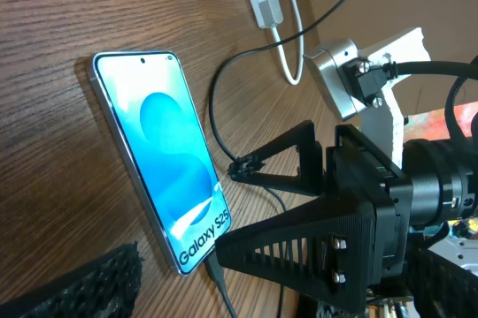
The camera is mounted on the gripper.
Q1. What is the phone at column 139, row 83's position relative to the fingertips, in the tool frame? In inches, please.
A1. Left by 3.3 inches, up by 1.5 inches and forward by 4.1 inches

Q2. How far to the side of the end effector does the white plug at column 268, row 17 lie? In inches, please.
A2. Left by 0.6 inches

Q3. Still short of the white plug at column 268, row 17 after the jaws advance 20 inches straight ahead? (yes/no)
A3. No

Q4. In image space from the wrist cam, does the gripper go up or down toward the white plug at column 268, row 17?
A4. Up

